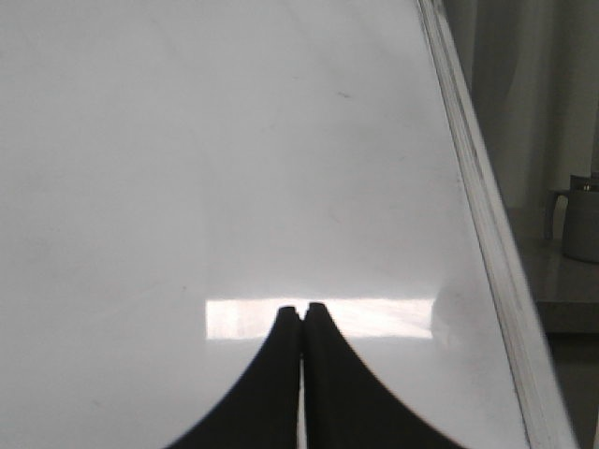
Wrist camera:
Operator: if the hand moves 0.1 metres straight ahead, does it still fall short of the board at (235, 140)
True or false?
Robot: True.
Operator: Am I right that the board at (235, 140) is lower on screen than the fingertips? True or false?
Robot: False.
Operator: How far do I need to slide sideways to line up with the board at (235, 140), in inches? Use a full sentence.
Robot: The lateral shift required before the jaws line up with the board at (235, 140) is 1.7 inches left.
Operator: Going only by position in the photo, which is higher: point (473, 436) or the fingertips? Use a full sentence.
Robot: The fingertips are higher in the photo.
